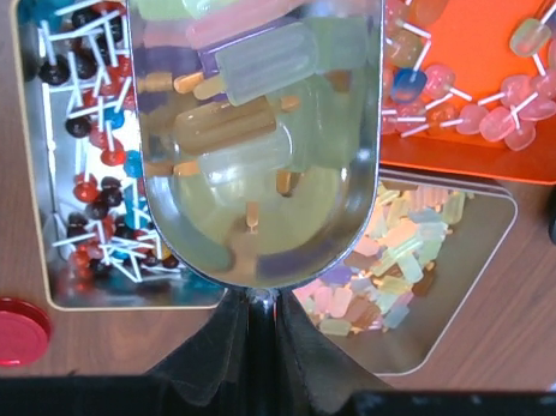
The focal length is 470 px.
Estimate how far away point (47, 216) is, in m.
0.286
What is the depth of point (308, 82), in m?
0.111
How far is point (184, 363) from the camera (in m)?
0.087
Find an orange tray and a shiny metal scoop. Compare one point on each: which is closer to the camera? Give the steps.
Orange tray: at (478, 23), depth ~ 29.5 cm
Shiny metal scoop: at (256, 41), depth ~ 10.9 cm
Compare the depths: 10.9 < 29.5
Answer: shiny metal scoop
